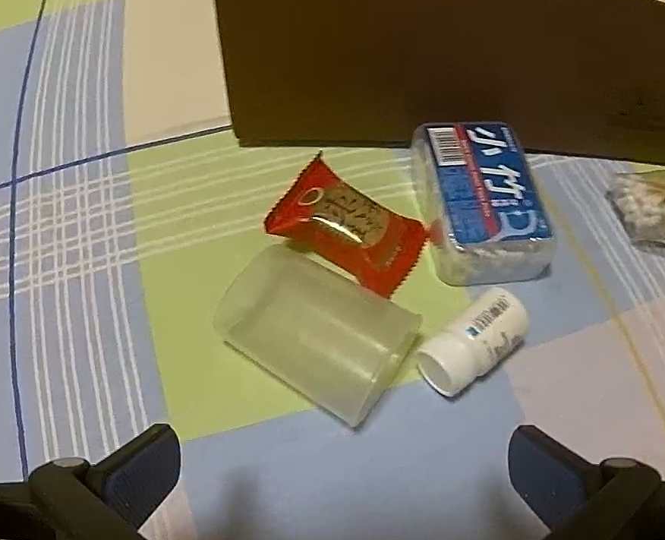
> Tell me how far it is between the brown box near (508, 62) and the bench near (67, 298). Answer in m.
0.245
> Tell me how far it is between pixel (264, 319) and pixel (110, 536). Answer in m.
0.183
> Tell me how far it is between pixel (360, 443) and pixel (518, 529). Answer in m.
0.077
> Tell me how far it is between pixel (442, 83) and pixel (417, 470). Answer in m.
0.183
